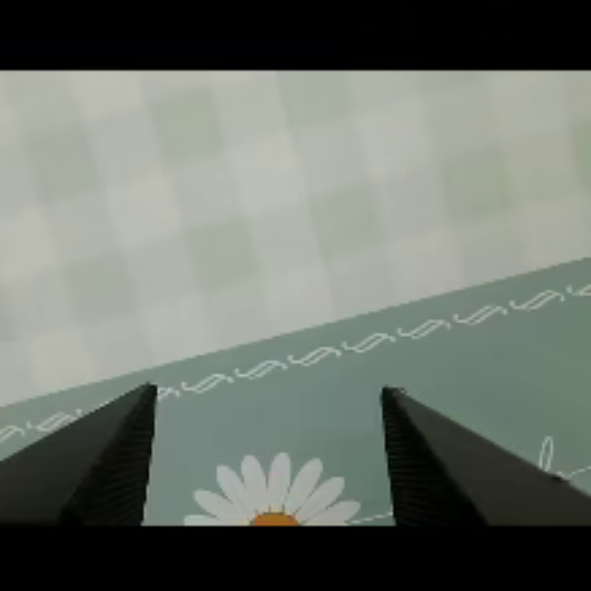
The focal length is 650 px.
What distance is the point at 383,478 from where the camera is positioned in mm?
403

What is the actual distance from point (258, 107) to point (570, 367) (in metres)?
0.239

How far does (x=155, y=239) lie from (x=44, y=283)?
0.074m

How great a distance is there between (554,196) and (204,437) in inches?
9.94

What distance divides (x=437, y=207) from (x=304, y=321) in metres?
0.102

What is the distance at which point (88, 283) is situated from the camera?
0.391 metres

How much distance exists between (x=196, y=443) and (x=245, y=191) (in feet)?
0.519

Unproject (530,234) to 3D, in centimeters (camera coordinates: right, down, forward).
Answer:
(13.6, -3.5, 38.2)

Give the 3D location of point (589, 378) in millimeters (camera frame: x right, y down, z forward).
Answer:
(175, 49, 392)

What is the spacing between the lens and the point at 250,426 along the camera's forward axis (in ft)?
1.321

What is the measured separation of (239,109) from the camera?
0.376 meters

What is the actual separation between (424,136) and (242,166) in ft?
0.346

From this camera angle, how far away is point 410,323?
391 millimetres

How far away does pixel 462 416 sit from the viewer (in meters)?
0.398

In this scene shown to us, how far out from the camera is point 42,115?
37.9 centimetres

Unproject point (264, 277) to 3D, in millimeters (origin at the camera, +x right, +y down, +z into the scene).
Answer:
(-19, -10, 388)

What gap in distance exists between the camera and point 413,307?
0.390 m

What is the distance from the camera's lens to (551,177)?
0.378 metres
